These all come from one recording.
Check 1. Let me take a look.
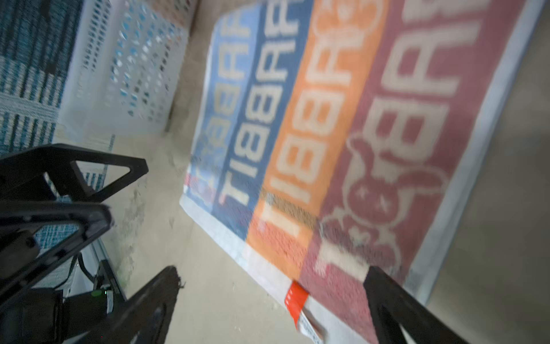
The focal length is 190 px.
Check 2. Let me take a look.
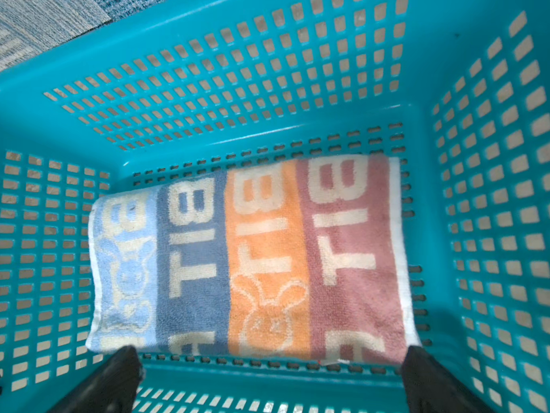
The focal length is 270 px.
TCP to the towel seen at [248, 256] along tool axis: 11.7 cm
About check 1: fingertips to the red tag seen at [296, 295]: right by 2.1 cm, down by 6.9 cm and forward by 3.6 cm
